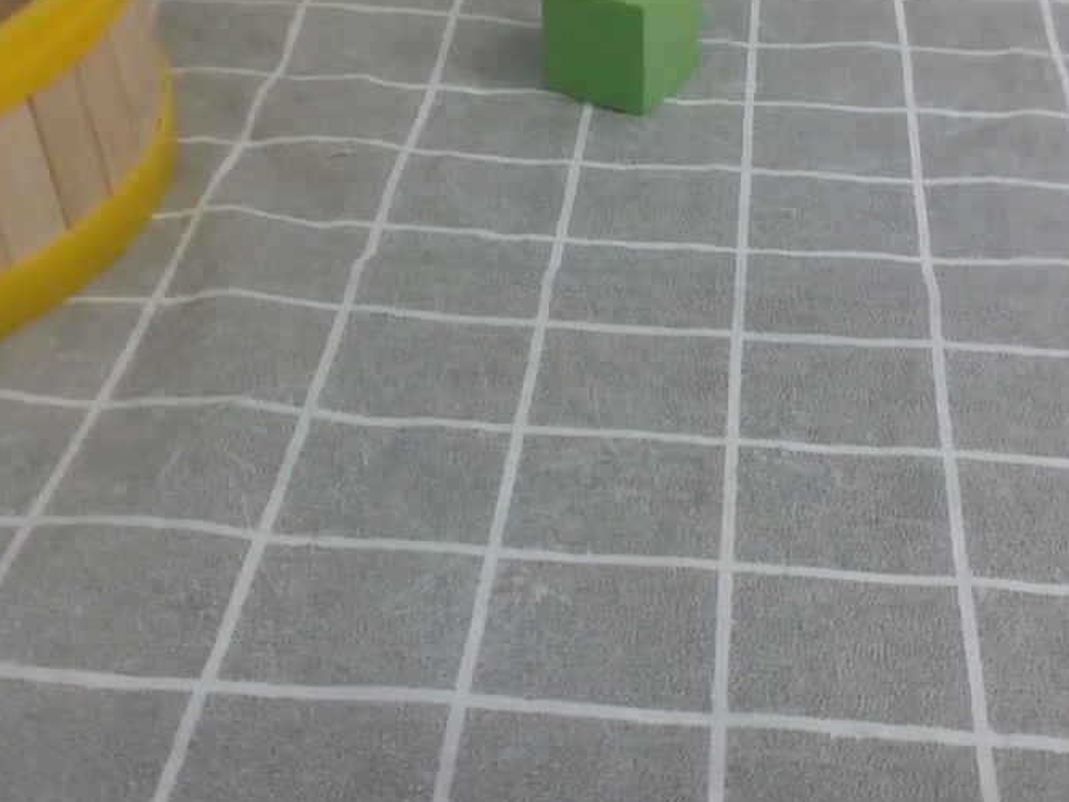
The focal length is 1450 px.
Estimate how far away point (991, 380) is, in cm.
35.0
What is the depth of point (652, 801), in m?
0.261
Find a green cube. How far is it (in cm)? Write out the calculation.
Pixel: (623, 23)
Edges: (543, 24), (698, 31)
Size in the image = √((698 − 543)² + (31 − 24)²) = 155 px
True size ≈ 4.8 cm
Depth = focal length × true size / size in the image = 1450 × 4.8 / 155 = 44.9 cm
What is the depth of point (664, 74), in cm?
44.4
